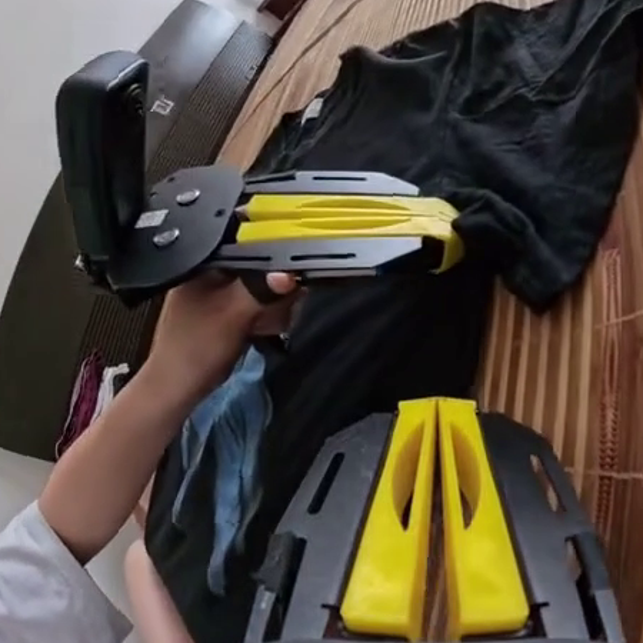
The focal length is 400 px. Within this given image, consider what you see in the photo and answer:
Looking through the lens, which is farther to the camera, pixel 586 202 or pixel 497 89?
pixel 497 89

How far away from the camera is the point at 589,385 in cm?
11.2

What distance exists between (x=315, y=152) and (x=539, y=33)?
0.912 ft

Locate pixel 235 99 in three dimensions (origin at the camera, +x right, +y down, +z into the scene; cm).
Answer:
(-43.9, -99.7, 170.9)

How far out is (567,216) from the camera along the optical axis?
0.463ft

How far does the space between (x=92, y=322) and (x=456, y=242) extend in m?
1.488

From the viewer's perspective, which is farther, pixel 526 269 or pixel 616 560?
pixel 526 269

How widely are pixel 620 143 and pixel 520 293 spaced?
0.253ft

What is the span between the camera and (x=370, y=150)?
0.335 meters

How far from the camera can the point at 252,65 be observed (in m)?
1.775

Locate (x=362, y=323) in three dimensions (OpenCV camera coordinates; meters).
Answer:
(0.026, 0.001, 0.254)

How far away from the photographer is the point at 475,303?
0.179 meters

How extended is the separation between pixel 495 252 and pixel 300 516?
0.466ft

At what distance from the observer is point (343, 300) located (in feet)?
0.911

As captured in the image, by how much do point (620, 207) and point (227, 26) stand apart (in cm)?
225.9

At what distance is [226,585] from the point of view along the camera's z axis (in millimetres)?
340

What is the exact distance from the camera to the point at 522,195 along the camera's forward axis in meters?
0.169

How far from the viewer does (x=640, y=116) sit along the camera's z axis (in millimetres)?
114

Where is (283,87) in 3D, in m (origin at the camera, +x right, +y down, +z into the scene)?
(-0.106, -0.501, 0.809)

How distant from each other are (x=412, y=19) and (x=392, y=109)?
0.168 metres

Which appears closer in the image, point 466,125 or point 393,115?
point 466,125

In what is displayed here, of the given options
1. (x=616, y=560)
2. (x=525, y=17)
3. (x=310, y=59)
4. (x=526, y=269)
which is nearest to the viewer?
(x=616, y=560)

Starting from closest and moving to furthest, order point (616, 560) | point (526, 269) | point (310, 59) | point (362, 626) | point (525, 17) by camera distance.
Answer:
point (362, 626) → point (616, 560) → point (526, 269) → point (525, 17) → point (310, 59)
